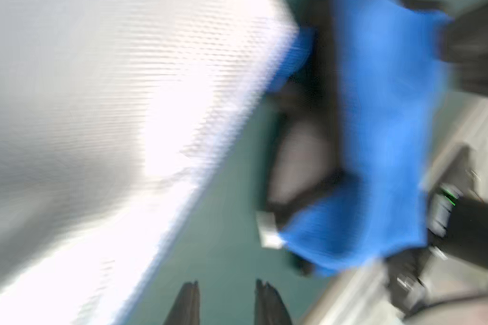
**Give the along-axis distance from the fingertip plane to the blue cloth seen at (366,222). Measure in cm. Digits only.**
6.7

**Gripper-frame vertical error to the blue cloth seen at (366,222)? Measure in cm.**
down 3.1

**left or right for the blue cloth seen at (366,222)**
right

